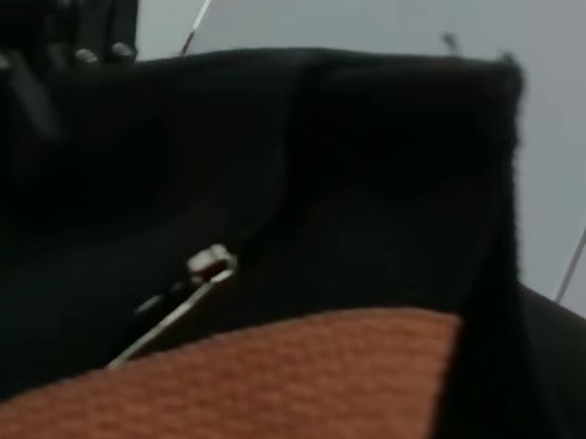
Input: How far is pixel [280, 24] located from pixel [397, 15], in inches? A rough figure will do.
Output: 5 in
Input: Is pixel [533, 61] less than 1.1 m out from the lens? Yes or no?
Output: Yes
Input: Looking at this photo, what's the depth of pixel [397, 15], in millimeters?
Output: 790 mm
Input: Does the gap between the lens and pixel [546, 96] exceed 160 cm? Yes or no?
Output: No
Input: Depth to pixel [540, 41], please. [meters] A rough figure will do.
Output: 0.70 m
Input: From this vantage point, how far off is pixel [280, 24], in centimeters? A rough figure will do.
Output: 87 cm
